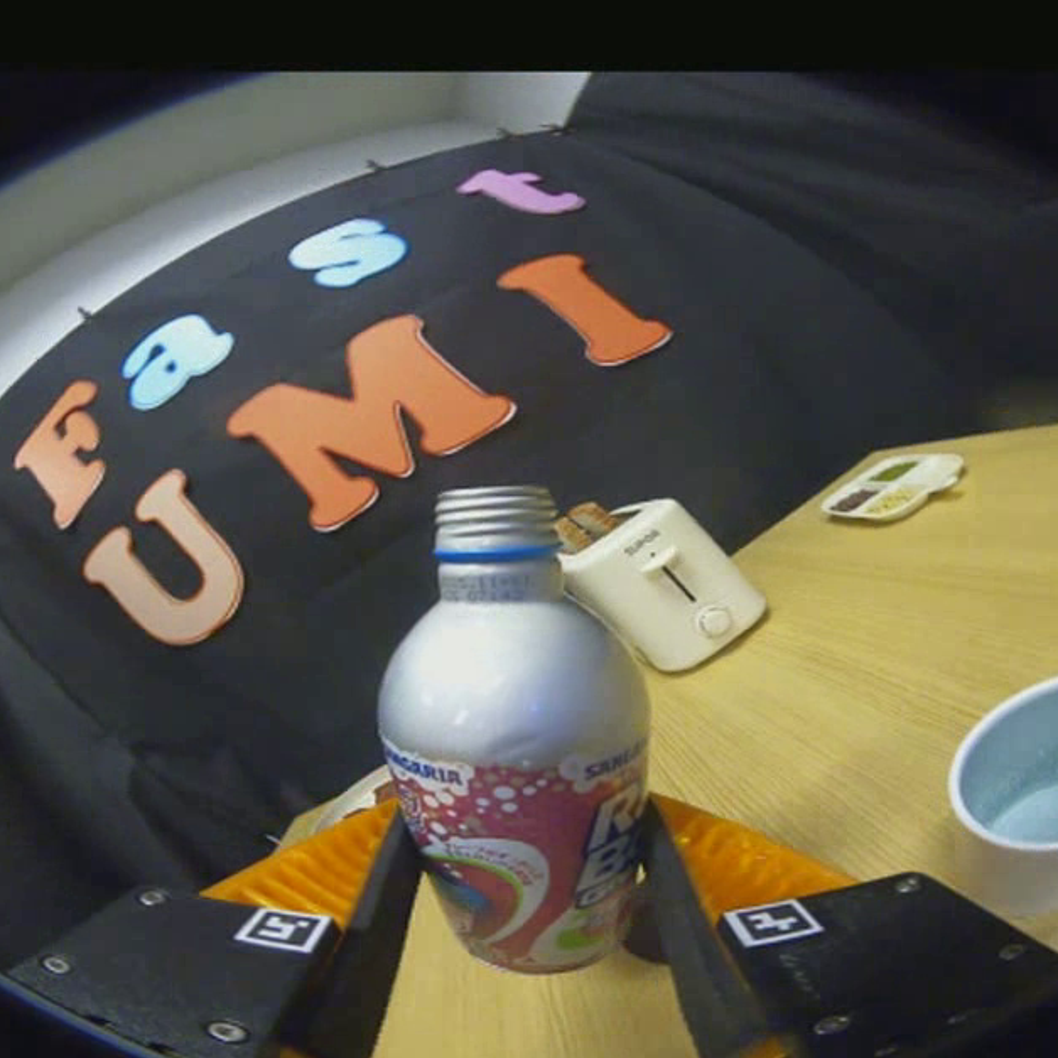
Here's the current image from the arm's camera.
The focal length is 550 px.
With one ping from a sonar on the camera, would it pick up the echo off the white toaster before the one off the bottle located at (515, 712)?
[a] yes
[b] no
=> [b] no
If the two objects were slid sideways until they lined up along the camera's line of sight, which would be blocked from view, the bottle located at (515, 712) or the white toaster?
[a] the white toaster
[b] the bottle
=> [a] the white toaster
